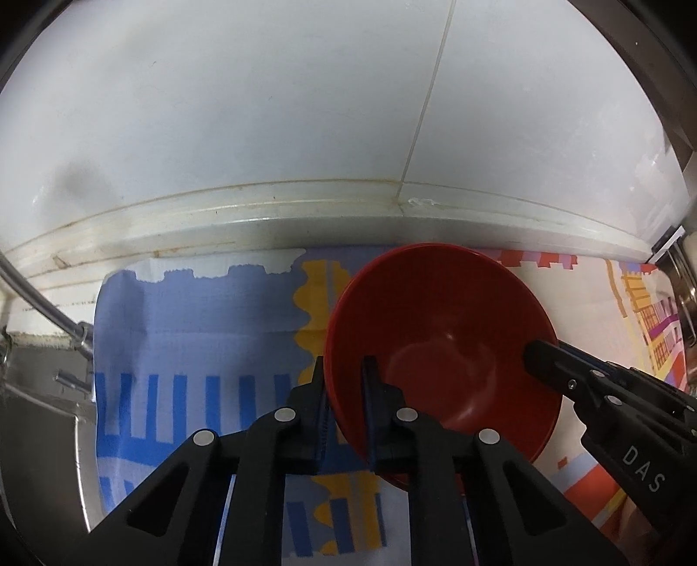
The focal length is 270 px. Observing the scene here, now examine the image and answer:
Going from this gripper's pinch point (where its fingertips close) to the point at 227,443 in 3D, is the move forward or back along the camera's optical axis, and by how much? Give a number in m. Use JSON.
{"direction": "back", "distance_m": 0.066}

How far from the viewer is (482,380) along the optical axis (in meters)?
0.135

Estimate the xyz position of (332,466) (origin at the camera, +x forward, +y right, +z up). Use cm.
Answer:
(12.6, -0.7, -9.4)

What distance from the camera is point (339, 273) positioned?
0.180 meters

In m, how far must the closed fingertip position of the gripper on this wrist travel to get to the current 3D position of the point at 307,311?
0.051

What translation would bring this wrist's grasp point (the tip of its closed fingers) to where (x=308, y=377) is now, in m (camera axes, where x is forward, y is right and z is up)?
(0.020, -0.021, -0.013)

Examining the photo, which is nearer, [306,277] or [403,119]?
[403,119]

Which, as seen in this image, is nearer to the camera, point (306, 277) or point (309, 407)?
point (309, 407)

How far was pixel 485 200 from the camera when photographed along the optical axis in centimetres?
18.6

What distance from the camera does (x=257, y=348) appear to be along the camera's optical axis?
0.506 ft

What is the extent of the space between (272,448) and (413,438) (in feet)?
0.123

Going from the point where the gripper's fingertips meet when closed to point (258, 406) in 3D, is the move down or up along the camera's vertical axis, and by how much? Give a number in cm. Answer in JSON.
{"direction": "down", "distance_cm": 2.9}

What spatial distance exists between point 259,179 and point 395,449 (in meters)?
0.156

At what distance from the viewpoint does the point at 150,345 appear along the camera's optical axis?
14.2 cm

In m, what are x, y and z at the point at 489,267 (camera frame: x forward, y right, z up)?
(0.129, 0.078, 0.015)

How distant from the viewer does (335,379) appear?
0.312ft

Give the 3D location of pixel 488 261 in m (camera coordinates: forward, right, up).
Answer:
(0.128, 0.077, 0.019)

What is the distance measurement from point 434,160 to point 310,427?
0.165 metres

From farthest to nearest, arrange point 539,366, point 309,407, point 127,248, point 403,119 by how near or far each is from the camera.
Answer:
point 127,248, point 403,119, point 539,366, point 309,407

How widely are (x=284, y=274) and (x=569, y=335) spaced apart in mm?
257

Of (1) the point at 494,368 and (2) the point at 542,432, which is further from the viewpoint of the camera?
(1) the point at 494,368

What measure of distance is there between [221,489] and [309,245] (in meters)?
0.156

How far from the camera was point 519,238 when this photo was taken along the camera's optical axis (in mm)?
208

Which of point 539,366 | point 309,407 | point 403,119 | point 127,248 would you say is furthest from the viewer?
point 127,248

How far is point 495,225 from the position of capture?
0.633 ft

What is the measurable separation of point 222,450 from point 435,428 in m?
0.061

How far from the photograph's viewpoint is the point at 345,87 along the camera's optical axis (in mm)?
105
